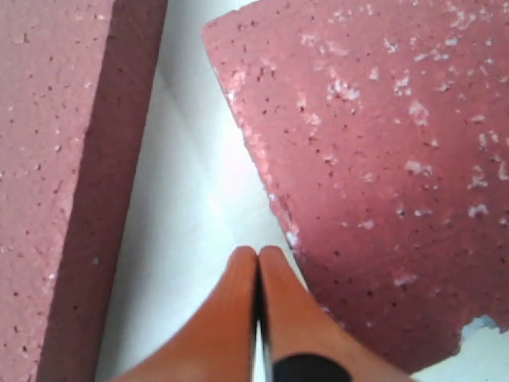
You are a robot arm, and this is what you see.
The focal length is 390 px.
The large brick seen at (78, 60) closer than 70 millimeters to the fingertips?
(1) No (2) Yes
(1) No

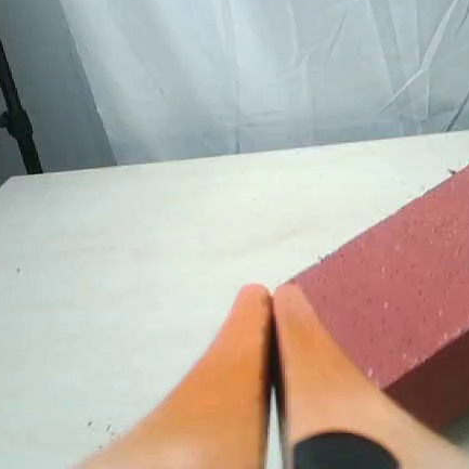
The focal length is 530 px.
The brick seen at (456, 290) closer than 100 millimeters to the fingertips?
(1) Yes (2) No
(2) No

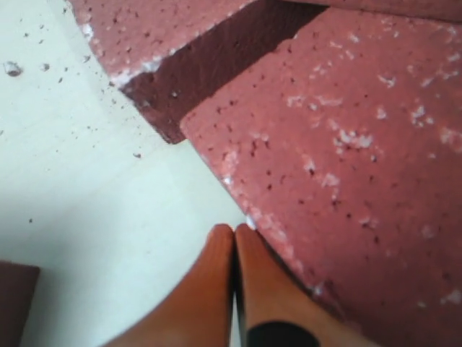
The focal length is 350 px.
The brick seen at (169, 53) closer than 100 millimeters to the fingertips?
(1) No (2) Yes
(2) Yes

